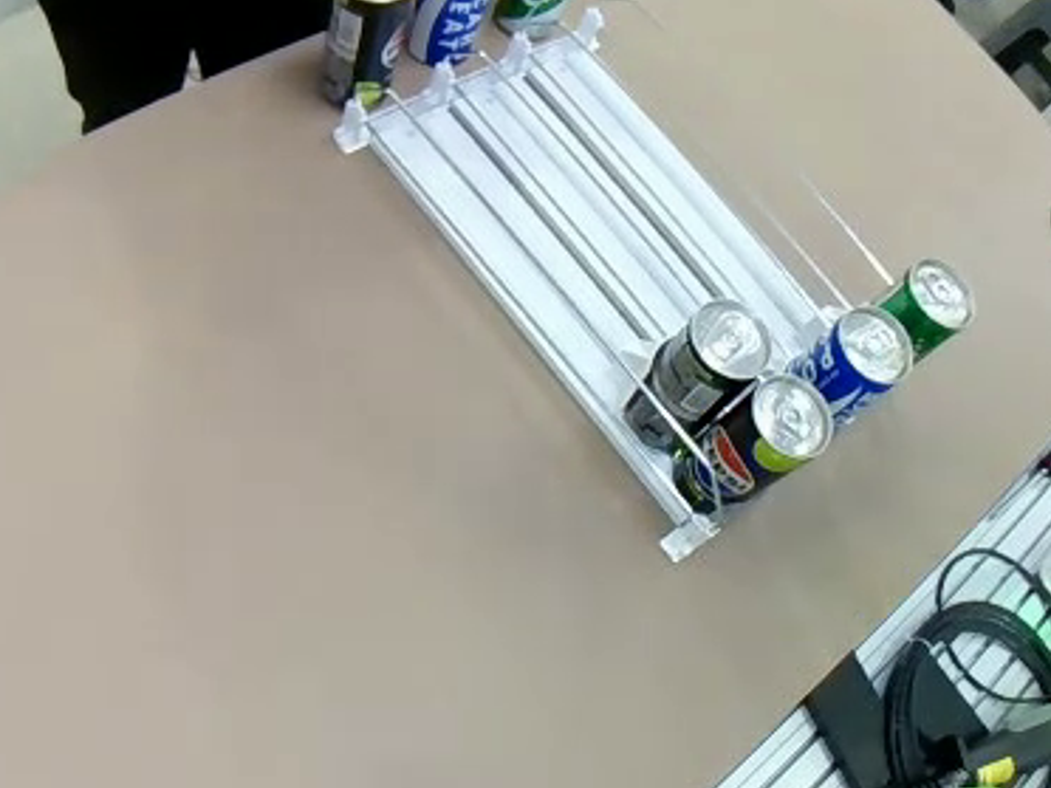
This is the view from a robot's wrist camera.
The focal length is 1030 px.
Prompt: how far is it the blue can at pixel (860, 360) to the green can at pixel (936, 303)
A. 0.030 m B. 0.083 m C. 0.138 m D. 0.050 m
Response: B

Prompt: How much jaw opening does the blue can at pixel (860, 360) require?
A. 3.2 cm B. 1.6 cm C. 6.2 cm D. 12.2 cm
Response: C

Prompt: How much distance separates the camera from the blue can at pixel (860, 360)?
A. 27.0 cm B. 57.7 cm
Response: B

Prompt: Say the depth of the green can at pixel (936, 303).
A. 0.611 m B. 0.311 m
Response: A

